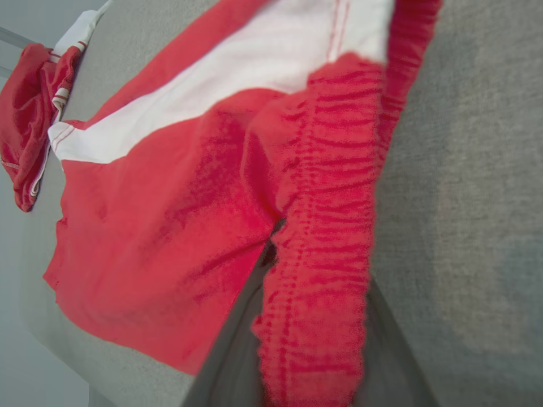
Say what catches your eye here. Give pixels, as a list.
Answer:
- waistband (321, 238)

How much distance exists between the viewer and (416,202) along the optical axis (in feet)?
0.264

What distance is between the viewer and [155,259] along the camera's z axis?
0.456ft

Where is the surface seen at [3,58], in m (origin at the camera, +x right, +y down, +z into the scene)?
(-0.775, -0.419, 0.826)

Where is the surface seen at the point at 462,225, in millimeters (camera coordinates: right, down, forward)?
(53, 6, 72)

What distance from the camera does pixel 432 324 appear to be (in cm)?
7.5

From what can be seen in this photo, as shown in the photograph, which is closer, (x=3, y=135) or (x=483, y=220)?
(x=483, y=220)

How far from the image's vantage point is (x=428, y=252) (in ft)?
0.254

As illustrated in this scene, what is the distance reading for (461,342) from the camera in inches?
2.78

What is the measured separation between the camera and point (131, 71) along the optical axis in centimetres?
22.9

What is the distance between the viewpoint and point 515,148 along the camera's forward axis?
0.066 metres

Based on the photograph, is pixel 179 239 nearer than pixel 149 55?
Yes

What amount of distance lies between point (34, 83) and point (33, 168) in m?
0.111

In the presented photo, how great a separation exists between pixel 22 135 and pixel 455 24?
1.549 feet

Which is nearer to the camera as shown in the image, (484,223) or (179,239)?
(484,223)

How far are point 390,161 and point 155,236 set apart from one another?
10.9 centimetres

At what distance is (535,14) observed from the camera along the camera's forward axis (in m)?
0.065
